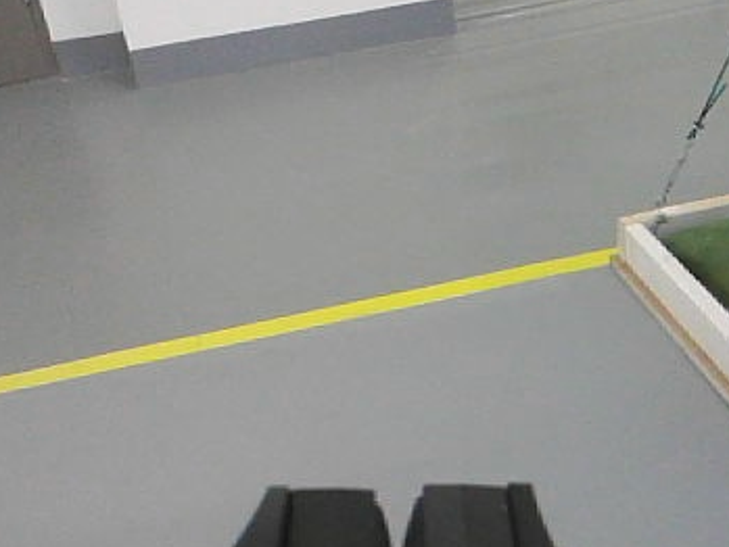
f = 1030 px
<question>what is distance of the spot at pixel x=565, y=195 to the camera</question>
<answer>2.11 m.</answer>
<question>Farther one, the spot at pixel x=571, y=46 or the spot at pixel x=594, y=381?</question>
<answer>The spot at pixel x=571, y=46.</answer>
<question>What's the camera's distance to the spot at pixel x=26, y=15?</question>
<answer>3.16 m.</answer>
<question>Taking the spot at pixel x=717, y=376 as the reference, how far behind it is the spot at pixel x=76, y=201 in depth?</question>
<answer>0.90 m.</answer>
